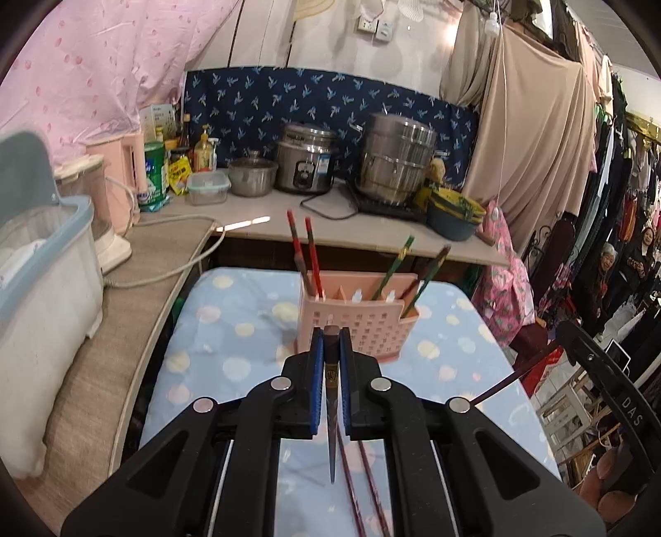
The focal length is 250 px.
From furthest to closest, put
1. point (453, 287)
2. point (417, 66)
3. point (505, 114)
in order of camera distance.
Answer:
point (417, 66)
point (505, 114)
point (453, 287)

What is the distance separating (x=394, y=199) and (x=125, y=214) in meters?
0.87

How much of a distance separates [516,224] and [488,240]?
505 mm

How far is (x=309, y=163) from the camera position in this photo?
0.86 metres

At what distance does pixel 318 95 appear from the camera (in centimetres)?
93.6

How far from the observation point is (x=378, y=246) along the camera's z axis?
2.375ft

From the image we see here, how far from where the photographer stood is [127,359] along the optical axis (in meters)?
0.25

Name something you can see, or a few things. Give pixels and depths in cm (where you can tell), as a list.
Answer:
- rice cooker (308,161): 85.2 cm
- counter (265,219): 72.5 cm
- blue dotted cloth (231,331): 41.9 cm
- dark brown chopstick (331,413)
- pink perforated utensil holder (355,326)
- white tub (46,264)

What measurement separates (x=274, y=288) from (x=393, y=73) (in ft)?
3.96

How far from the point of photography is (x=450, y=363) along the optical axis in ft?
1.41

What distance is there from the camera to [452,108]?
3.217 ft

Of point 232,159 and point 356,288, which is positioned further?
point 232,159

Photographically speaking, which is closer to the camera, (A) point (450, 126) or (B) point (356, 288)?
(B) point (356, 288)

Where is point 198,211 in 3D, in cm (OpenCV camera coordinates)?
(-40.7, -17.3, 69.2)

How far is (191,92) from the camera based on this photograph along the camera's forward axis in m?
0.83

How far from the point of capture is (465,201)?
79.9 cm

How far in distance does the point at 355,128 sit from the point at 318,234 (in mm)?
618

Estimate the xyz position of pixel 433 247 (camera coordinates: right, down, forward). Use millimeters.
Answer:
(339, -66, 790)
